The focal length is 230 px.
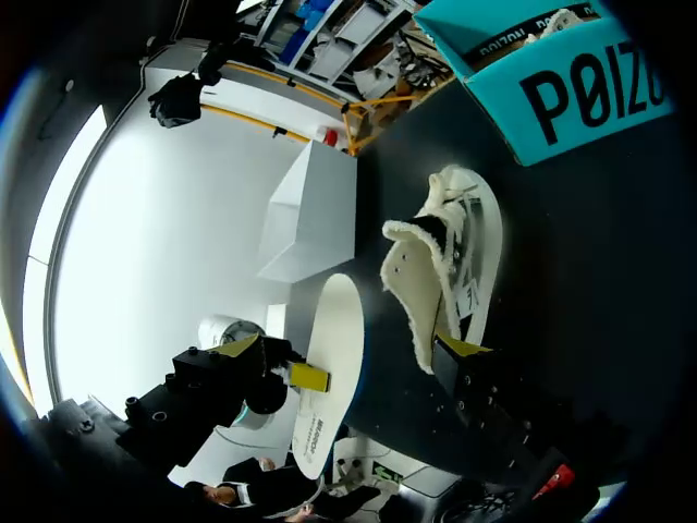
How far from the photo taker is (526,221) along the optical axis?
21.0 cm

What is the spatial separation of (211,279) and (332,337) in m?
1.466

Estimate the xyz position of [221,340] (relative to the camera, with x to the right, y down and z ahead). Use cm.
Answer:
(-20.4, 12.9, 30.8)

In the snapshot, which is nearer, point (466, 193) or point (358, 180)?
point (466, 193)

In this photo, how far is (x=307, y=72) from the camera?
168.3 cm

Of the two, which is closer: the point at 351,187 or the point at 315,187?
the point at 315,187

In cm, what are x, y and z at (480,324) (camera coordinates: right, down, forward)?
(14.7, 7.3, 22.2)

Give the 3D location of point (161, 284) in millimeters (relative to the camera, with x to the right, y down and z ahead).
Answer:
(-1239, 169, 1133)

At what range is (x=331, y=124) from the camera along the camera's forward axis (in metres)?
2.028

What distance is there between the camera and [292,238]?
82.9cm

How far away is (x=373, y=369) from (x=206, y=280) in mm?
1390

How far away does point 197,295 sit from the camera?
127.6 cm

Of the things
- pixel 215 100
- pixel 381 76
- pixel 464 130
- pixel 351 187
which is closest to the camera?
pixel 464 130

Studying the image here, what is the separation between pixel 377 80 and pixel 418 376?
8.335ft

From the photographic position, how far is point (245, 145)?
1.646 metres

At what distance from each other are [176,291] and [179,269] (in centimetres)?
14.7

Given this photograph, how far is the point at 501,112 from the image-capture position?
152 millimetres

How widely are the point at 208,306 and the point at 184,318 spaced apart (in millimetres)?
197

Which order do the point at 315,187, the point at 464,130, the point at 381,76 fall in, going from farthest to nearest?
the point at 381,76
the point at 315,187
the point at 464,130

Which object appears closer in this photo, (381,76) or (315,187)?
(315,187)

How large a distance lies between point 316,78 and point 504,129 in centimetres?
234.7

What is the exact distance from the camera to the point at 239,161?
1.598m

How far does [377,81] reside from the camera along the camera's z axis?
184.2 cm
